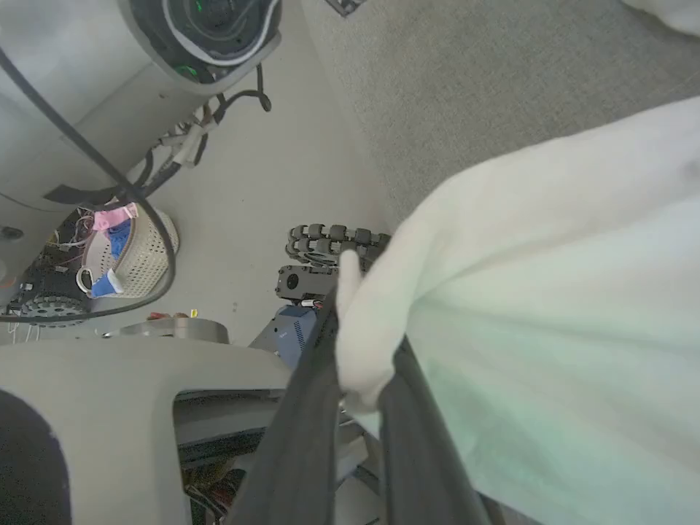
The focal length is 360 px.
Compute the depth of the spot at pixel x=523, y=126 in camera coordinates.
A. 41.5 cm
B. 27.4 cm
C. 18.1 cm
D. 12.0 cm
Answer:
C
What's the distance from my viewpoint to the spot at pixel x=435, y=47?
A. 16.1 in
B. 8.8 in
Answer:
B
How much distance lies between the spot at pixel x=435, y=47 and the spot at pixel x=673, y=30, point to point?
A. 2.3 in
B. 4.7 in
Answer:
B
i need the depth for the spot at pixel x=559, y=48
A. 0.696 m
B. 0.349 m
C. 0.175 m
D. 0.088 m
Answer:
C
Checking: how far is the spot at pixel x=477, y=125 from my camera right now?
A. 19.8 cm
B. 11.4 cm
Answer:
A
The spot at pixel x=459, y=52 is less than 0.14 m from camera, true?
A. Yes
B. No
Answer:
B
